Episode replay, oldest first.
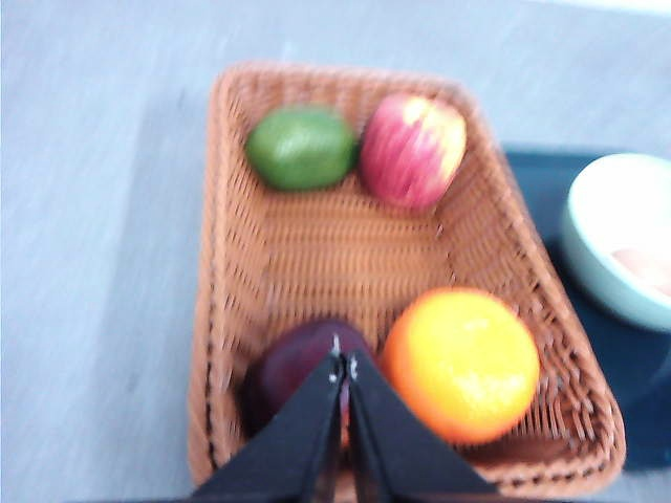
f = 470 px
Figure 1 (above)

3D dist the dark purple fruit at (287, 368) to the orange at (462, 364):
0.08m.
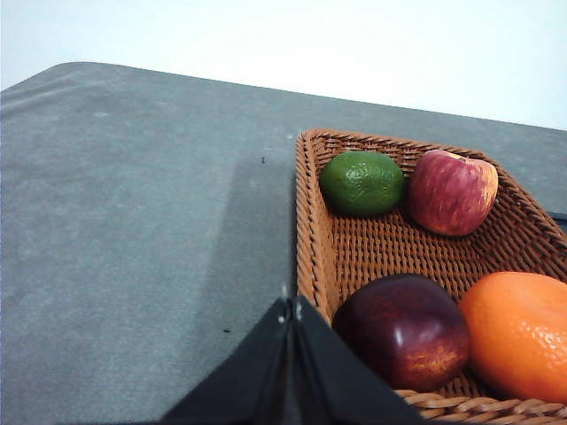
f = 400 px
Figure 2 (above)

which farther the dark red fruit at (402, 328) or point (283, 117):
Point (283, 117).
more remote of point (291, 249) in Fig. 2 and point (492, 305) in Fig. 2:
Point (291, 249) in Fig. 2.
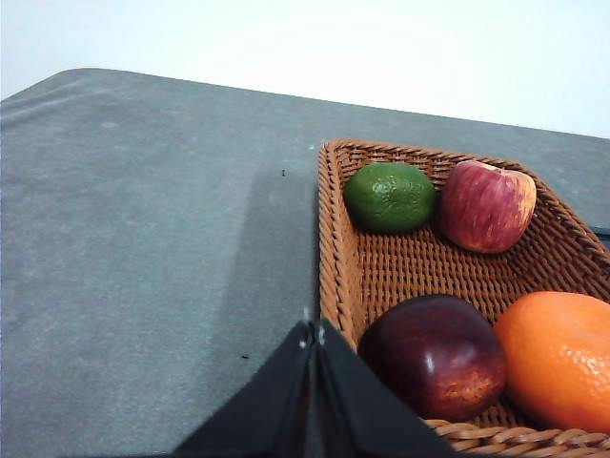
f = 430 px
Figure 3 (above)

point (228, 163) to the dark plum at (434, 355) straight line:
0.34m.
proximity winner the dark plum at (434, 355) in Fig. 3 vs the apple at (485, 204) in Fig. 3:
The dark plum.
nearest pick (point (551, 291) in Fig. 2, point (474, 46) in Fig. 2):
Point (551, 291) in Fig. 2.
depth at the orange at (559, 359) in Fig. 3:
0.20m.
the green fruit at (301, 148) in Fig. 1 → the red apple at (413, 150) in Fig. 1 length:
0.07m.
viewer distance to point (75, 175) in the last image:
0.40m.
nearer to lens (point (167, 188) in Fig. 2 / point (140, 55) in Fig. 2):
Point (167, 188) in Fig. 2.
